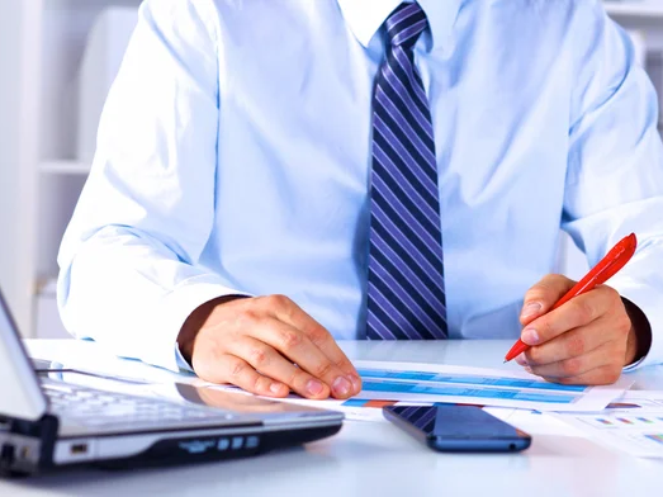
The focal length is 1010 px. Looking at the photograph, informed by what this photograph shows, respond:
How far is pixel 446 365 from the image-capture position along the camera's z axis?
3.18 feet

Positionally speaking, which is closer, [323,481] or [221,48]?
[323,481]

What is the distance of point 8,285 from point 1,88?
42 cm

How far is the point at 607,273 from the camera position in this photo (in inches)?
36.6

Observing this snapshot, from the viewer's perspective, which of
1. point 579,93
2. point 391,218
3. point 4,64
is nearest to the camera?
point 391,218

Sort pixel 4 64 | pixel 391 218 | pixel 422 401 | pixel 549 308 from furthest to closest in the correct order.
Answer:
pixel 4 64
pixel 391 218
pixel 549 308
pixel 422 401

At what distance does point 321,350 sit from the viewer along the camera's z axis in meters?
0.81

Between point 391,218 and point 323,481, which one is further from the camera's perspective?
point 391,218

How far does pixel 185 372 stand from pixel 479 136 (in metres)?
0.63

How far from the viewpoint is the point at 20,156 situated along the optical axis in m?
2.12

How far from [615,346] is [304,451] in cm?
40

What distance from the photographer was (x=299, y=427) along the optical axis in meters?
0.61

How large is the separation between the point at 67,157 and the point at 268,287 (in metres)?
1.29

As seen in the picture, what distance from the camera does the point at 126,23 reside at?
2.11 m

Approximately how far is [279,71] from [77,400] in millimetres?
793

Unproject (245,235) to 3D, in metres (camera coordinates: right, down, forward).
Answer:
(-0.11, -0.02, 1.30)

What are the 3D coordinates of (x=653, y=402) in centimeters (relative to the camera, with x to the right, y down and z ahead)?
(26, 12, 81)

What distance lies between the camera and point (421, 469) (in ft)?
1.94

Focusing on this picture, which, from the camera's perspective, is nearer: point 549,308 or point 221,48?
point 549,308

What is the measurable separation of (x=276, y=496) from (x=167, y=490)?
0.06 m

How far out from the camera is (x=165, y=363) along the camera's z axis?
0.93 m

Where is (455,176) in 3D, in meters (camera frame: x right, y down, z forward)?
(0.17, -0.10, 1.35)

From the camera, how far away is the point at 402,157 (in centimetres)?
126
